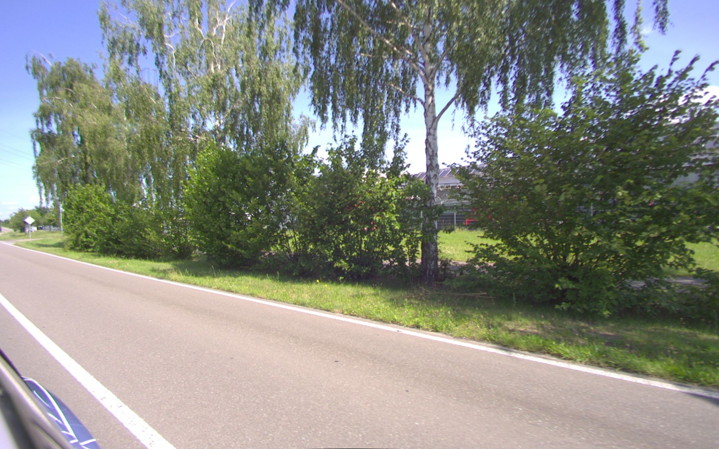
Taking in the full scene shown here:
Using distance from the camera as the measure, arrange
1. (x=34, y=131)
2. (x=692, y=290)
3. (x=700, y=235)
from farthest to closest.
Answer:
1. (x=34, y=131)
2. (x=692, y=290)
3. (x=700, y=235)

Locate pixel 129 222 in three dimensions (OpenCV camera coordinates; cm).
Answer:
(-1113, -5, 1848)

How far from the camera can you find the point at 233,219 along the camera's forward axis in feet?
39.6

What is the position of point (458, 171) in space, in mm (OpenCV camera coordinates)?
(2187, -1043, 7791)

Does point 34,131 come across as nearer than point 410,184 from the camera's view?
No

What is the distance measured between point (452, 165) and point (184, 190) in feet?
39.5

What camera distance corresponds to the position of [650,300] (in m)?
5.54

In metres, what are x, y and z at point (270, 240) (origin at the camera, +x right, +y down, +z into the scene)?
(-2.37, 0.48, 10.65)

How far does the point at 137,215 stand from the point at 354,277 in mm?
12967

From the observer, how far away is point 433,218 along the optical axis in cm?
822

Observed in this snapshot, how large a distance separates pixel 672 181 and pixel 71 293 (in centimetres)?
1180

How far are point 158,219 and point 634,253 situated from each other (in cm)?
1688

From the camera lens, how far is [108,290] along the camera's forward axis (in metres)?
9.12

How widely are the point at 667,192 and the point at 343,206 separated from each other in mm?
6157

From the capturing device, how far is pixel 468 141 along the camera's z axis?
10535 mm

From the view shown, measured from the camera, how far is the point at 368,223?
9115 millimetres

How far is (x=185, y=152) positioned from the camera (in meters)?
15.1

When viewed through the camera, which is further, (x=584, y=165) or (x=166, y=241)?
(x=166, y=241)

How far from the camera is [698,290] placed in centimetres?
757

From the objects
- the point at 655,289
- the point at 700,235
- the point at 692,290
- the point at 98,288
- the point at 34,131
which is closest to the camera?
the point at 700,235

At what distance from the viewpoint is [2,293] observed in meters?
9.03

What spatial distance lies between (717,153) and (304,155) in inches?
379

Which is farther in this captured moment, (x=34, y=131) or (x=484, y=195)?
(x=34, y=131)
